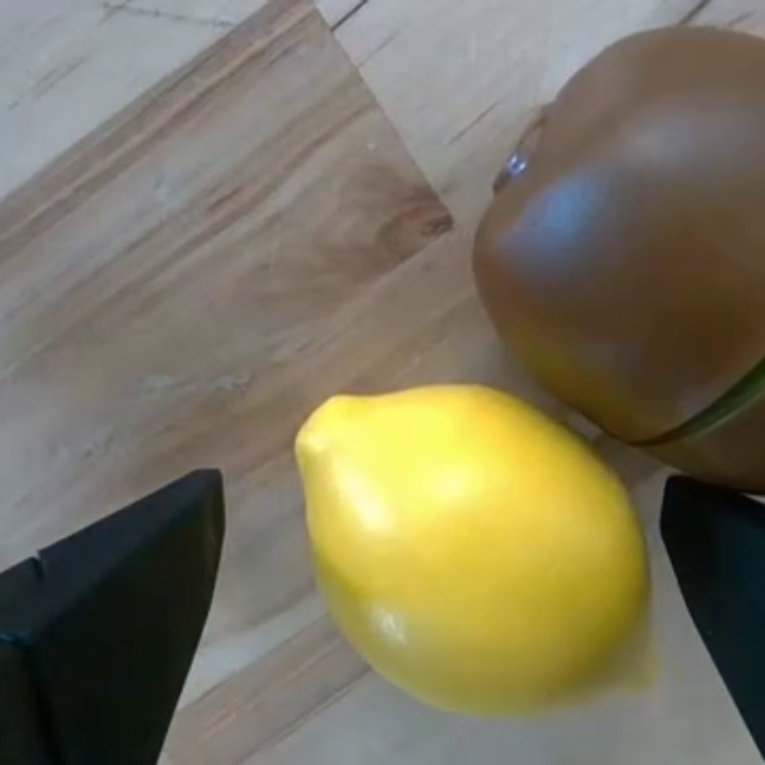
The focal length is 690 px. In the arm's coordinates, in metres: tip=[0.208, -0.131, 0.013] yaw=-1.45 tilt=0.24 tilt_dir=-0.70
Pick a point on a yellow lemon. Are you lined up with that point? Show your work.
Yellow lemon: at (468, 540)
Spot straight below the gripper: (440, 509)
Error right in the image ≈ -0.003 m
Error up in the image ≈ 0.005 m, after correcting for the viewing angle (in raw pixels, the point is below the landing spot)
Image right, in the arm's axes = (cos(yaw), sin(yaw)) = (cos(-1.45), sin(-1.45)) = (0.121, -0.993)
Image up, in the arm's axes = (-sin(yaw), cos(yaw)) = (0.993, 0.121)
Move = error right * image right + error up * image up = -0.003 * (0.121, -0.993) + 0.005 * (0.993, 0.121) = (0.005, 0.004) m
Target = tip + move = (0.208, -0.131) + (0.005, 0.004) = (0.213, -0.127) m
Length of the move = sqrt(0.005^2 + 0.004^2) = 0.006 m
Lined up (within 0.02 m)? 0.006 < 0.02, so yes
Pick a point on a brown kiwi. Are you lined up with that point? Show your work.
Brown kiwi: at (757, 253)
Spot straight below the gripper: (440, 509)
Error right in the image ≈ 0.025 m
Error up in the image ≈ 0.040 m
Image right, in the arm's axes = (cos(yaw), sin(yaw)) = (cos(-1.45), sin(-1.45)) = (0.121, -0.993)
Image up, in the arm's axes = (-sin(yaw), cos(yaw)) = (0.993, 0.121)
Move = error right * image right + error up * image up = 0.025 * (0.121, -0.993) + 0.040 * (0.993, 0.121) = (0.043, -0.020) m
Target = tip + move = (0.208, -0.131) + (0.043, -0.020) = (0.251, -0.151) m
Length of the move = sqrt(0.043^2 + (-0.020)^2) = 0.047 m
Lined up (within 0.02 m)? 0.047 >= 0.02, so no
